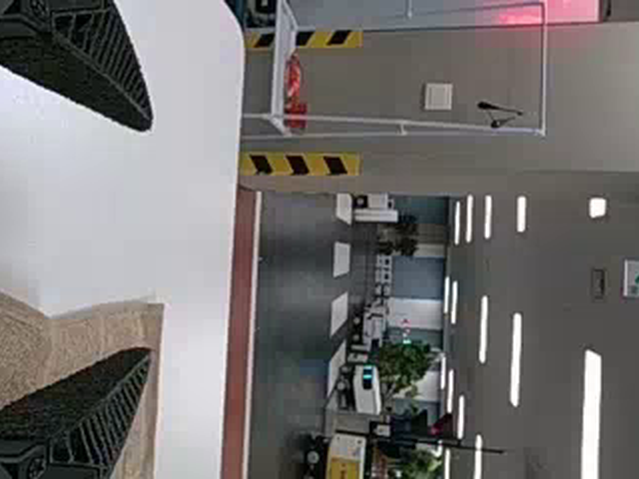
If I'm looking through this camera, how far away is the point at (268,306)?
Somewhere near 3.51 metres.
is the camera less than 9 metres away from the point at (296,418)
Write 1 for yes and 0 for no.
1
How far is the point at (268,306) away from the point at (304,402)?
Best guess: 2.02 metres.
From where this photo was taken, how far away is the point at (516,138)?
Estimated at 1.94 metres.
